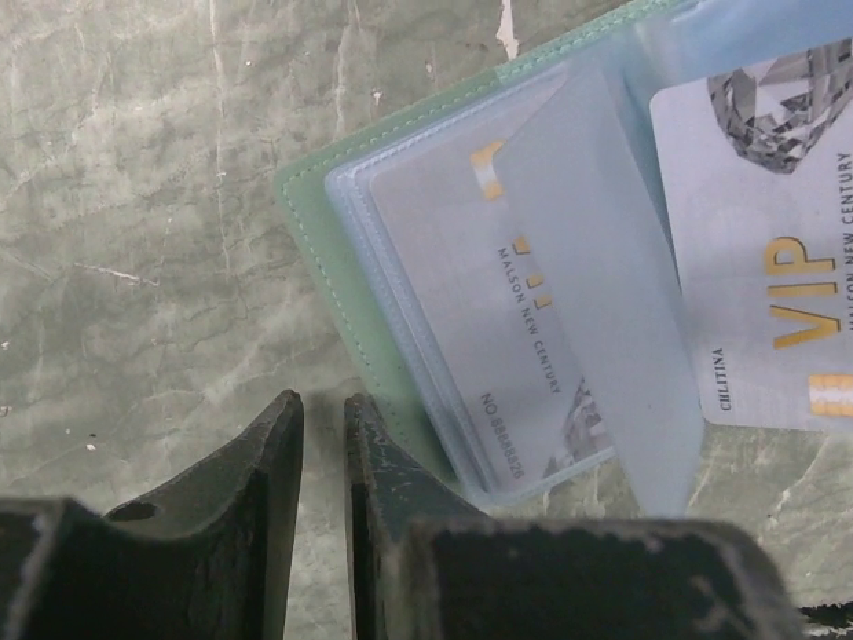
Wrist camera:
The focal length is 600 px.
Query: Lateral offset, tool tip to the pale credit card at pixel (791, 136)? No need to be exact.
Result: 9cm right
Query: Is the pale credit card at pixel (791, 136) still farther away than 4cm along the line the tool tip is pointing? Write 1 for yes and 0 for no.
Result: 0
